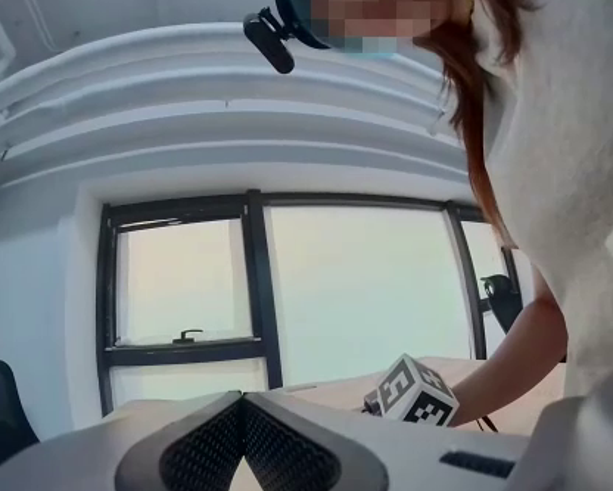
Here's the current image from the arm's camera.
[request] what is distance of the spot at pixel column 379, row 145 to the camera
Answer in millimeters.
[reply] 1445 mm
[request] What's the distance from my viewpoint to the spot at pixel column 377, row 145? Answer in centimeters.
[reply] 144.1 cm
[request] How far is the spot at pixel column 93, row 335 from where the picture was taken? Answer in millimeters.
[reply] 730 mm
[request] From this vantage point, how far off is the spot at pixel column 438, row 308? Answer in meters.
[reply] 1.570 m
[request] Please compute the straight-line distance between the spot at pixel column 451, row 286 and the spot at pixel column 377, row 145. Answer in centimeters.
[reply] 117.5 cm
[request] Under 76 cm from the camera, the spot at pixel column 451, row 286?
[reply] no
